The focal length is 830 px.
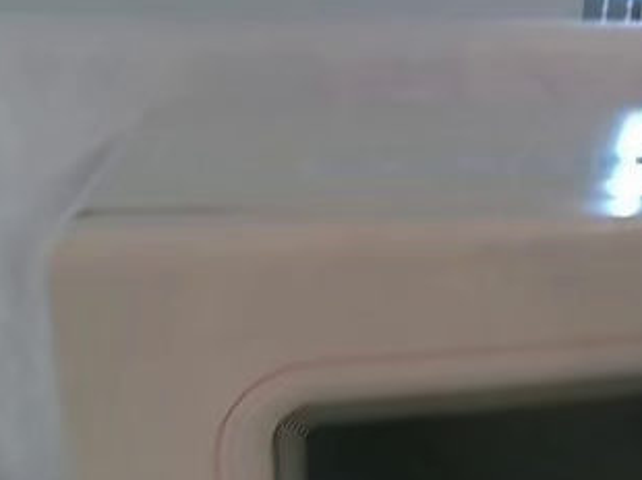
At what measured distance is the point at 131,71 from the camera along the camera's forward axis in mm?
518

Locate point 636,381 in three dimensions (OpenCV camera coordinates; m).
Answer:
(0.099, 0.045, 0.246)

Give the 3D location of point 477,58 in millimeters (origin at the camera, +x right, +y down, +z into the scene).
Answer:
(106, -123, 552)

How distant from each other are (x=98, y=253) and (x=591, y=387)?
5.81 inches

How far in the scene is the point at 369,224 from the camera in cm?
22.1

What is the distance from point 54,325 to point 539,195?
0.14m

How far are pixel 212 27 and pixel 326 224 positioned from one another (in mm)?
340

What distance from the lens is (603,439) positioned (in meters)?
0.25

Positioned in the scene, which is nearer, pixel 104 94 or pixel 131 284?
pixel 131 284

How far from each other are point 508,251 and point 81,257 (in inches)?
4.32

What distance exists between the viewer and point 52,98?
514 mm

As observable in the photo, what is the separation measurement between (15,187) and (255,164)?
0.28 m

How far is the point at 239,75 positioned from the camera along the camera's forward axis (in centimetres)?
52.8

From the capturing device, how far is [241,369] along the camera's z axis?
0.22m

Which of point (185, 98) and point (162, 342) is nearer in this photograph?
point (162, 342)

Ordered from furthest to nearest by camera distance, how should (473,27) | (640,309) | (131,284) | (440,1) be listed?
(440,1), (473,27), (640,309), (131,284)

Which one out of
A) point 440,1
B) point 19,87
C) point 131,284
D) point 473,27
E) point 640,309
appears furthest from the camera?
point 440,1

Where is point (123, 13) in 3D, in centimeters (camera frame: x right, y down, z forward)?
(-15.9, -18.6, 71.4)

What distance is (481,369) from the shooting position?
232 millimetres

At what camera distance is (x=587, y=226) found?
0.23 m

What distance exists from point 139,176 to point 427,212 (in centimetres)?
9.6

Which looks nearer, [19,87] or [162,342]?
[162,342]

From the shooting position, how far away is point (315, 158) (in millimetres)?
305
